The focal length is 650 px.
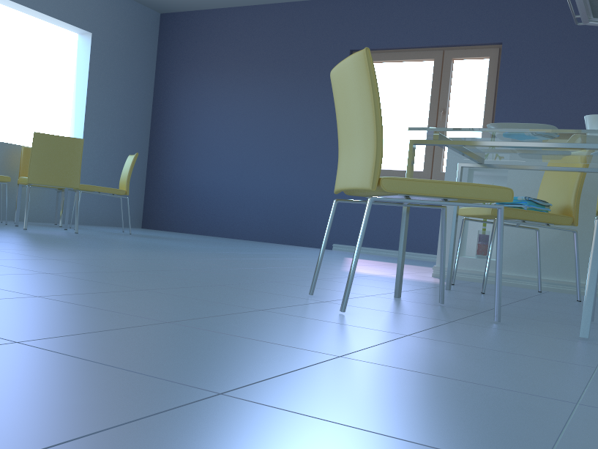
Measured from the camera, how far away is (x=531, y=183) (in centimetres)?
342

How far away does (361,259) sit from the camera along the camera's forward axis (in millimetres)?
4946

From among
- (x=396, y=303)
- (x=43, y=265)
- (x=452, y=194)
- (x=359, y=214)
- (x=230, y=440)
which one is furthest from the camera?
(x=359, y=214)

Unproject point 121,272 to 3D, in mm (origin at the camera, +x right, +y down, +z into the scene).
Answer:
(-608, 166, 2237)

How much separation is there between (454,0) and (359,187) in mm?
4755

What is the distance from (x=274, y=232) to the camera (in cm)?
674

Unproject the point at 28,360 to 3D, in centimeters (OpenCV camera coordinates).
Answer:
(-37, 19, 90)

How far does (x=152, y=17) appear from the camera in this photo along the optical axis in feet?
24.7

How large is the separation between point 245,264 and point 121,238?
1790 mm

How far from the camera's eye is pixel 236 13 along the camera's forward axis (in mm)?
7101

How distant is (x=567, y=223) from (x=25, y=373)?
2511mm

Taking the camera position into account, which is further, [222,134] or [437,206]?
[222,134]

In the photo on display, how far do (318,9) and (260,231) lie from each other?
232 cm

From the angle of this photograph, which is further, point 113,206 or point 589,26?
point 113,206

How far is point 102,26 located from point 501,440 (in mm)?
6962

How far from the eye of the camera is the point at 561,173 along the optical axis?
9.95ft

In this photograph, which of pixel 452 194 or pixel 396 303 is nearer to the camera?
pixel 452 194

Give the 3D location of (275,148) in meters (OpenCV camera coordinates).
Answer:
(-0.24, -0.79, 6.79)

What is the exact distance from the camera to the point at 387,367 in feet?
3.52

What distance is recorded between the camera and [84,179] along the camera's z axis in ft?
22.4

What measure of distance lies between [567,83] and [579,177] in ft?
9.64

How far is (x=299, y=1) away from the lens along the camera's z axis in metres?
6.73

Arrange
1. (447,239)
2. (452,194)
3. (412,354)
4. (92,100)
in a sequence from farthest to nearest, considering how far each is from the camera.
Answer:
1. (92,100)
2. (447,239)
3. (452,194)
4. (412,354)
